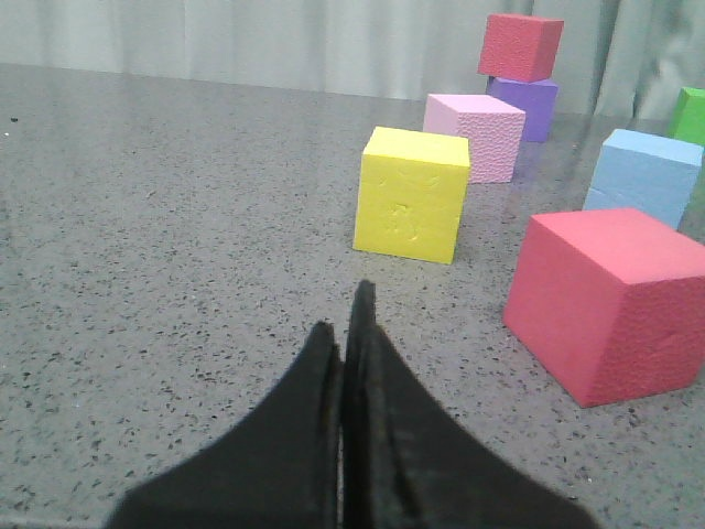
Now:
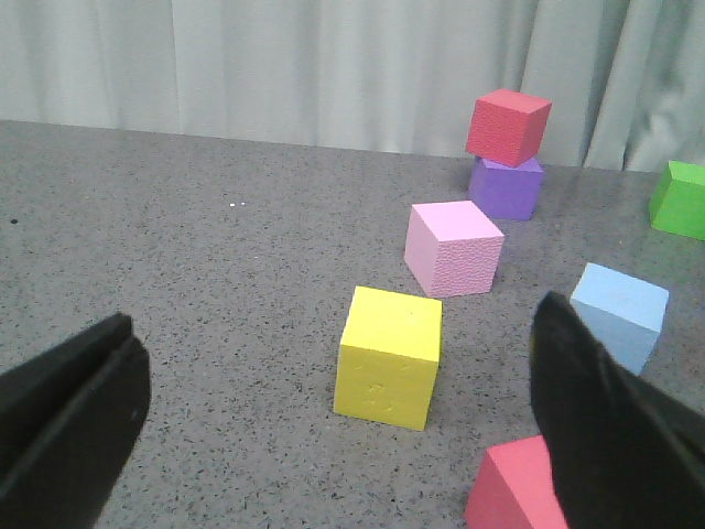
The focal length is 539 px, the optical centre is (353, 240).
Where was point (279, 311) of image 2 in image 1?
[291, 185]
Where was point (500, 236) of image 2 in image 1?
[522, 115]
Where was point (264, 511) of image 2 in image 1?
[283, 310]
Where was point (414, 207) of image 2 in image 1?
[431, 96]
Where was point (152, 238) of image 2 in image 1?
[157, 137]
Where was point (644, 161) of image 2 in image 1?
[655, 108]
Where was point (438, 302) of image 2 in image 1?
[464, 138]
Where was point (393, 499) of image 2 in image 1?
[424, 307]
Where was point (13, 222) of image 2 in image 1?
[14, 121]
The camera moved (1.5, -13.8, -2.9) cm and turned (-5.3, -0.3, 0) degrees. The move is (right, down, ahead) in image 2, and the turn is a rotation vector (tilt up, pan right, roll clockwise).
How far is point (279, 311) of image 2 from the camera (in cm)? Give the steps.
Same point in image 1: (291, 185)
Lens distortion: small
Without the rotation = (291, 185) rotated by (5.3, 0.3, 0) degrees = (293, 134)
Parallax in y = 134 − 311 = -177 px
Pixels from centre = 134 − 240 = -106 px
Depth = (focal length × move down − pixels from centre × move ahead) / parallax = (539 × (-13.8) − (-106) × (-2.9)) / (-177) = (-7438.2 − 307.4) / (-177) = -7745.6 / (-177) = 43.8 cm
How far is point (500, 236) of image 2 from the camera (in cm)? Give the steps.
Same point in image 1: (522, 115)
Lens distortion: small
Without the rotation = (522, 115) rotated by (5.3, 0.3, 0) degrees = (530, 61)
Parallax in y = 61 − 236 = -175 px
Pixels from centre = 61 − 240 = -179 px
Depth = (focal length × move down − pixels from centre × move ahead) / parallax = (539 × (-13.8) − (-179) × (-2.9)) / (-175) = (-7438.2 − 519.1) / (-175) = -7957.3 / (-175) = 45.5 cm
